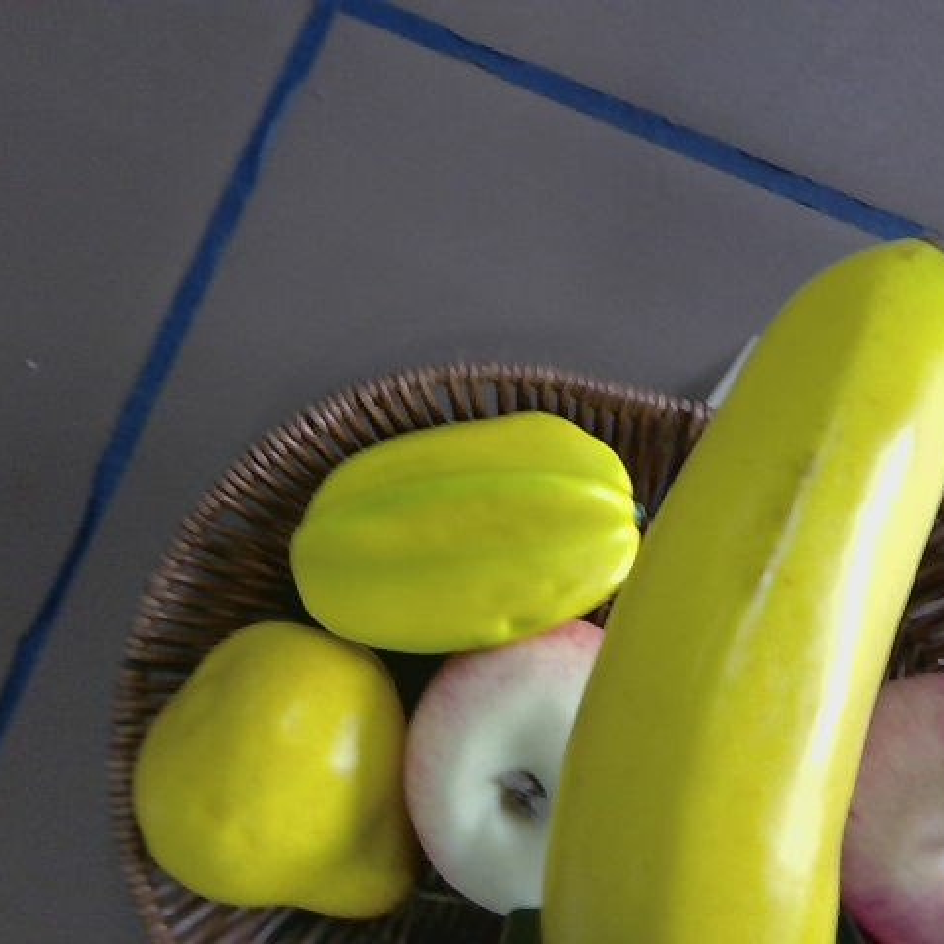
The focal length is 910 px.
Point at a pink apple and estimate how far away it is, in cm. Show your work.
Position in the image: (494, 718)
Endpoints: (457, 888), (514, 643)
Span in pixels = sqrt((514 - 457)**2 + (888 - 643)**2) = 252 px
True span ~ 6.6 cm
Depth = focal length * true span / span in pixels = 910 * 6.6 / 252 = 23.8 cm
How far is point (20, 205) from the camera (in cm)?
33.1
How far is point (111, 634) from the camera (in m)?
0.319
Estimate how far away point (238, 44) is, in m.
0.335
